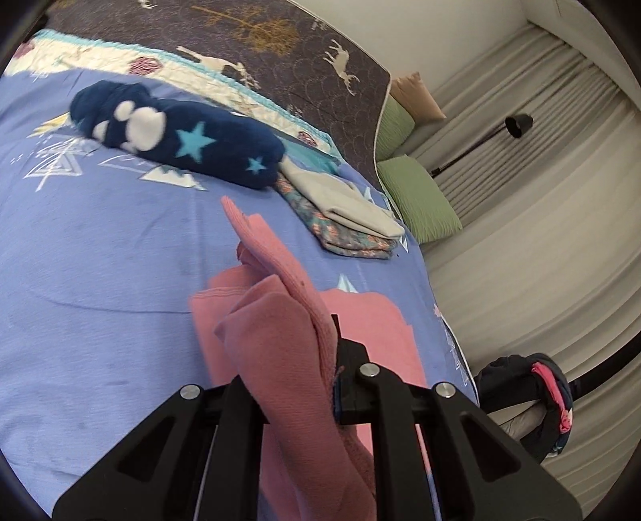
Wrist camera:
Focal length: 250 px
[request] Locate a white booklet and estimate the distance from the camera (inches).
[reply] not in this picture
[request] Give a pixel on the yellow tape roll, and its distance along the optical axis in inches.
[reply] no yellow tape roll visible
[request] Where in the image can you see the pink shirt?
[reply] (281, 333)
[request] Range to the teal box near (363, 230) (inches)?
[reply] not found
